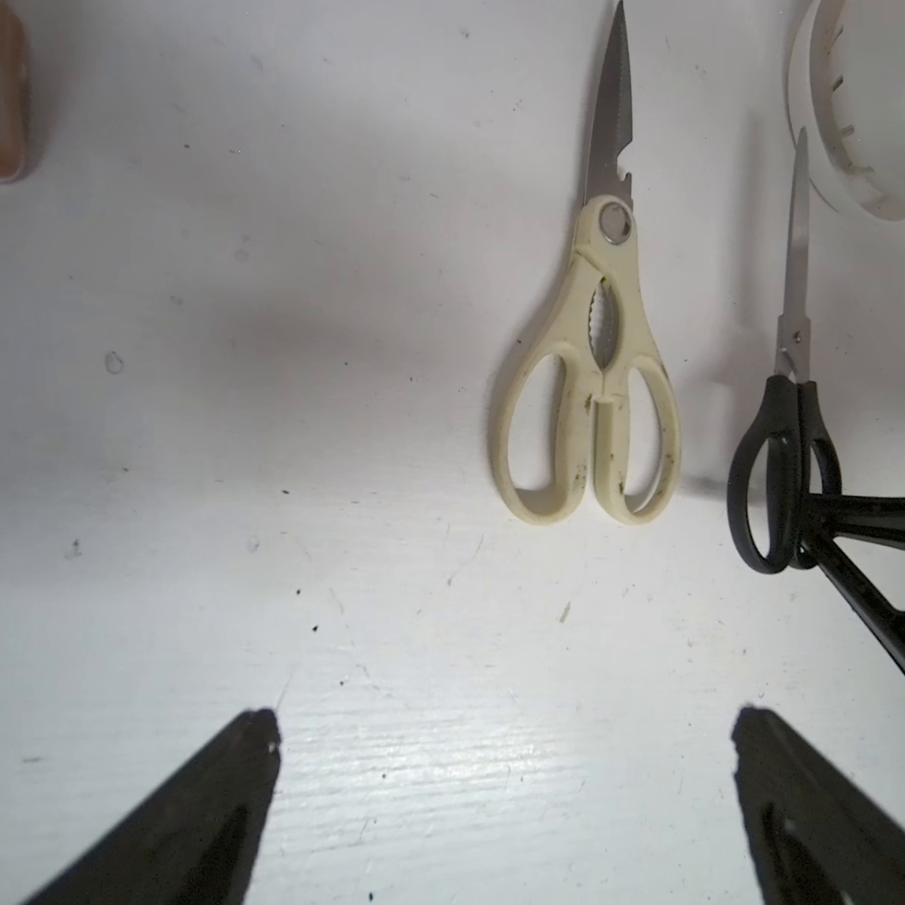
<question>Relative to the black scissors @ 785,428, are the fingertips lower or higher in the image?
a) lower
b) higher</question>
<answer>a)</answer>
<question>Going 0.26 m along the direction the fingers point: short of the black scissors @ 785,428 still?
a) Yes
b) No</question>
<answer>b)</answer>
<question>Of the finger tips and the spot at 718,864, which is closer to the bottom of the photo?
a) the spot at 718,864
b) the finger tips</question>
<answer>a)</answer>
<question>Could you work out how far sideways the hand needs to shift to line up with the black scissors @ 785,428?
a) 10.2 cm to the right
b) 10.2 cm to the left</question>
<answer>a)</answer>
